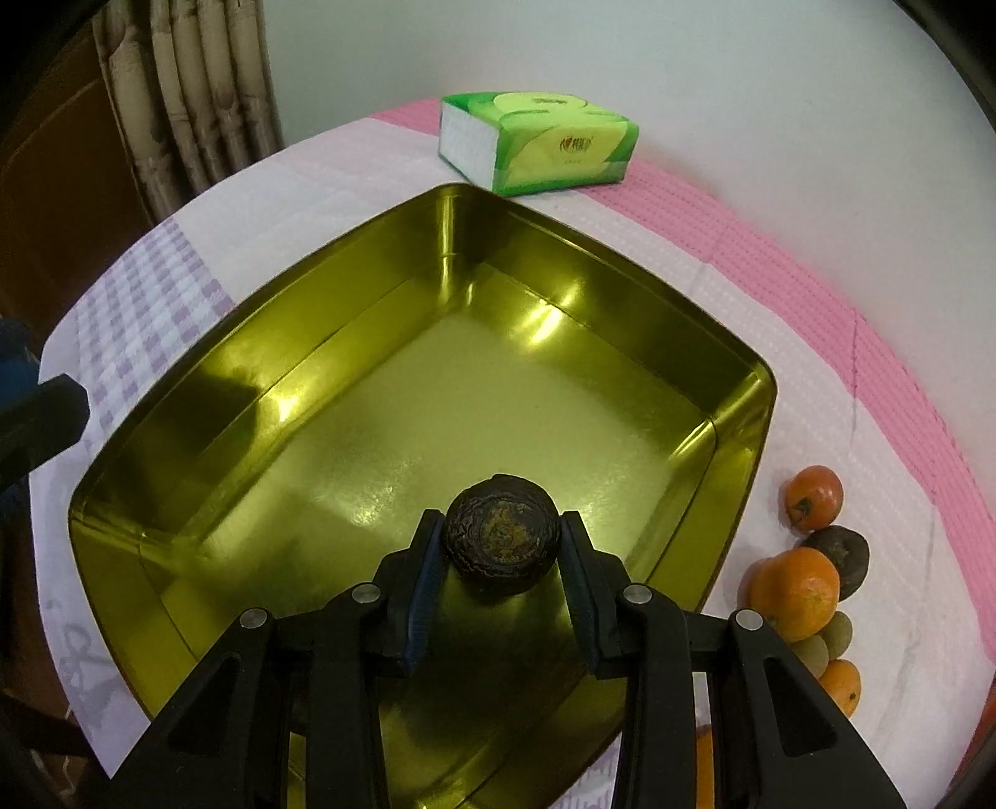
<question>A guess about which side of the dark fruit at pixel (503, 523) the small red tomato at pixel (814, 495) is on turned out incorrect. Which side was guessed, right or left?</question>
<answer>left</answer>
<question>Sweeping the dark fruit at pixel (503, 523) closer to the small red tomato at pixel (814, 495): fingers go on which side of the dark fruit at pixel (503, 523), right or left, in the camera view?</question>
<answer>left</answer>
